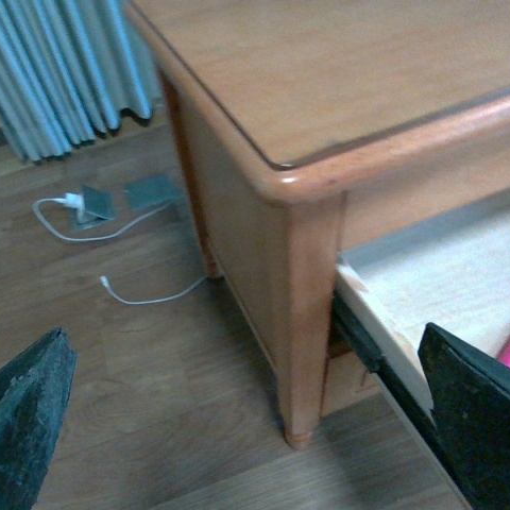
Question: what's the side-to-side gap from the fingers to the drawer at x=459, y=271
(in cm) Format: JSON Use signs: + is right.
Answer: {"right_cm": 24.2}

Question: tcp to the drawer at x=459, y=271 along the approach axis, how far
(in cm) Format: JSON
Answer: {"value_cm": 26.7}

